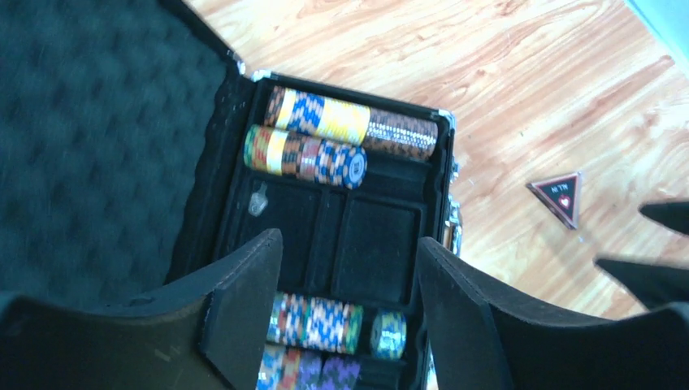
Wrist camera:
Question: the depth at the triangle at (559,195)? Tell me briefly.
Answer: Roughly 38.9 centimetres from the viewpoint.

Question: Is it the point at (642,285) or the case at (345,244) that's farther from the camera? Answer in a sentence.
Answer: The case at (345,244), it's more distant.

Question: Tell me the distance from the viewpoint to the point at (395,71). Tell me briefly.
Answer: Somewhere near 40.2 centimetres.

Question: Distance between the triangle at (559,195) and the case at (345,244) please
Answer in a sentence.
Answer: That's roughly 24.7 centimetres.

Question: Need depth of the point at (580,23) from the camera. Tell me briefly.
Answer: 45.9 centimetres or so.

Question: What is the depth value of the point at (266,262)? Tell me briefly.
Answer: Maybe 12.6 centimetres.

